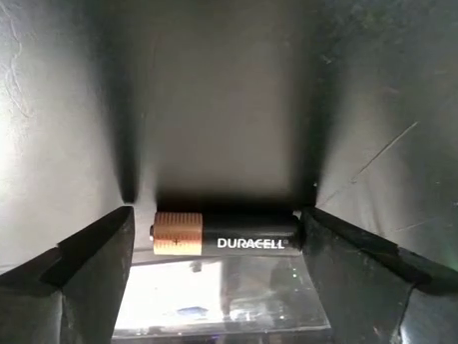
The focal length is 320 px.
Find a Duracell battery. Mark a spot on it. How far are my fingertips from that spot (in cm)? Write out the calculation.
Where the fingertips would meet: at (214, 221), depth ≈ 10.9 cm
Duracell battery: at (187, 233), depth ≈ 10.6 cm
Forward = object depth - fingertip depth = 10.6 - 10.9 = -0.3 cm
Right of the fingertips ≈ -0.9 cm
Down from the fingertips ≈ 0.4 cm
Total distance = √(forward² + right² + down²) = √((-0.3)² + (-0.9)² + 0.4²) = 1.0 cm
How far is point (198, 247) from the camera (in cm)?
10.8
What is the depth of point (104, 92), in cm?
7.0
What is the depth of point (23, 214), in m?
0.118
